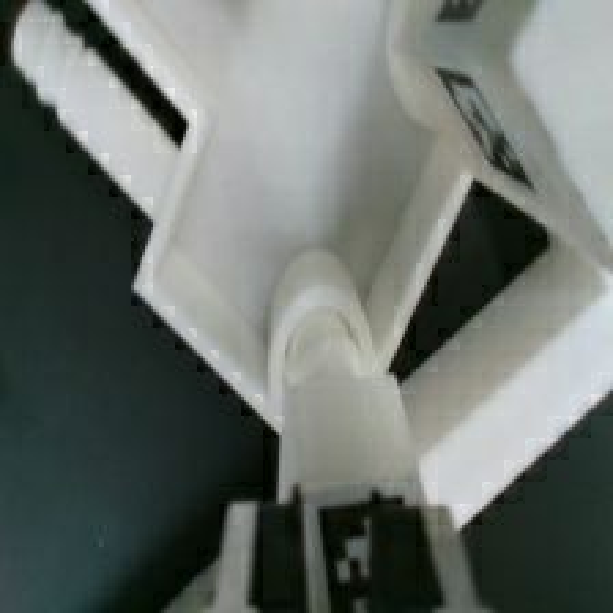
Given pixel column 305, row 458 and pixel column 86, row 239, return the one closer to the camera. -> pixel column 305, row 458
What's the range from the camera to pixel column 149, row 135, in cm? Leave out the unit. -> 13.2
Of pixel column 31, row 499 and pixel column 551, row 570, which is a longer way from the camera? -> pixel column 551, row 570
